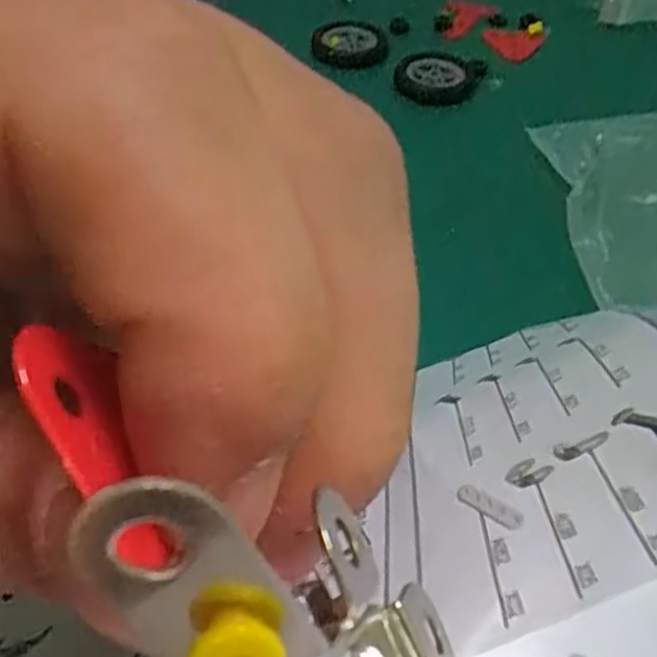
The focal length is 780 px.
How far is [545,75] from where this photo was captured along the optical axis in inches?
15.07

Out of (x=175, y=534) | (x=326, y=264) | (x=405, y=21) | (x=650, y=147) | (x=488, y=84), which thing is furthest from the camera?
(x=405, y=21)

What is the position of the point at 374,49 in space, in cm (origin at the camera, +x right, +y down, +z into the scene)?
(2.3, -13.7, 38.5)

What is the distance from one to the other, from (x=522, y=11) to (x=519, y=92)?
0.238ft

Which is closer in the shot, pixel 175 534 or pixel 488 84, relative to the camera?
pixel 175 534

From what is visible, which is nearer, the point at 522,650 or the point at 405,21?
the point at 522,650

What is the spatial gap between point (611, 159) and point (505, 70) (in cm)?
9.9

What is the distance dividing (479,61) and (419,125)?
2.04 inches

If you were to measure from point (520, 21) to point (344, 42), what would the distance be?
0.099 meters

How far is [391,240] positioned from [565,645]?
0.138 feet

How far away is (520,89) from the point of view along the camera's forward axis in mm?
375

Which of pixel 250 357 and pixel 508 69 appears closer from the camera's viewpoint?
pixel 250 357

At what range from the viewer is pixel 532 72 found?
0.384 m

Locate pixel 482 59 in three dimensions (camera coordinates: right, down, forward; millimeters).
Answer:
(75, -131, 382)

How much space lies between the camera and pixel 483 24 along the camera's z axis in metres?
0.412

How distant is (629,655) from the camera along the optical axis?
0.071m

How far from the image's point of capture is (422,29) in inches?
15.95

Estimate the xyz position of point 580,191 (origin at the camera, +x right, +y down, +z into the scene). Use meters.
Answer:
(0.097, -0.053, 0.302)

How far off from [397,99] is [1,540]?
0.331 metres

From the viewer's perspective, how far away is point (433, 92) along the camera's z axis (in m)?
0.372

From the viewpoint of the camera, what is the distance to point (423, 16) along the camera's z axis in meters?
0.420

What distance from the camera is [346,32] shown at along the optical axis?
39.3 centimetres

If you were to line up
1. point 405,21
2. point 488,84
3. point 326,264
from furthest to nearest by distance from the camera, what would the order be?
point 405,21 → point 488,84 → point 326,264
